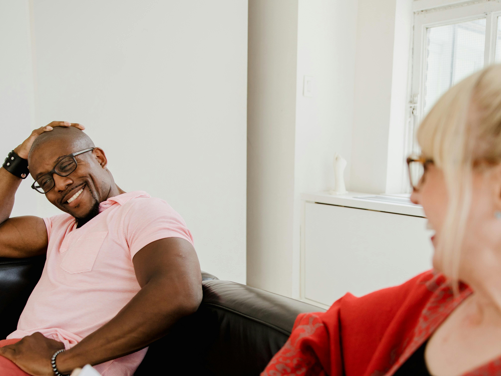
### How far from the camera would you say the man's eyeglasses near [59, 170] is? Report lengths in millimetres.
Approximately 1179 mm.

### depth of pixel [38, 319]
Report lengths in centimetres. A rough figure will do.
Approximately 113 cm.

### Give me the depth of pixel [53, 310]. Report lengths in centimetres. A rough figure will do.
Approximately 113 cm.

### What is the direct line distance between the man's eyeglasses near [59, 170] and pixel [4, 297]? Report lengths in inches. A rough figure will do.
Approximately 11 in.

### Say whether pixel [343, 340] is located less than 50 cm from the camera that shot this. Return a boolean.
False

